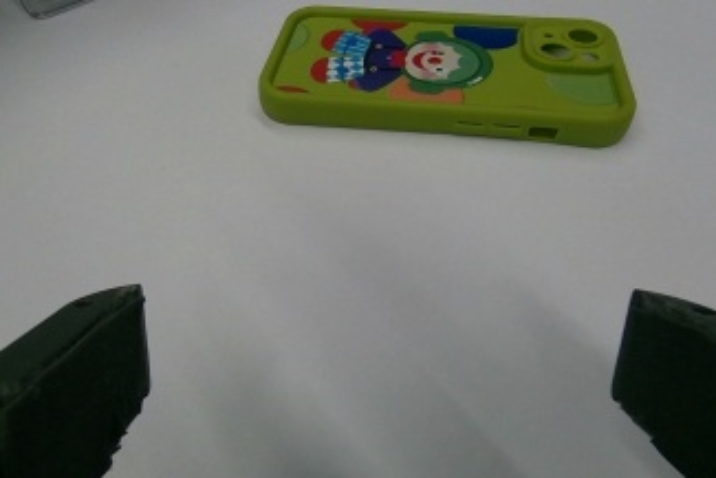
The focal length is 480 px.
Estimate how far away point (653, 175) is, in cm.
17.6
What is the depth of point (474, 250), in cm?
16.1
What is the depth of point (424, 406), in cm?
13.1
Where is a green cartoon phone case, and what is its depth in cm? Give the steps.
Location: (369, 69)
Endpoints: (269, 58), (629, 86)
Span in the image = √((629 - 269)² + (86 - 58)²) = 361 px
Real span ≈ 14.9 cm
Depth = focal length × real span / span in the image = 480 × 14.9 / 361 = 19.8 cm
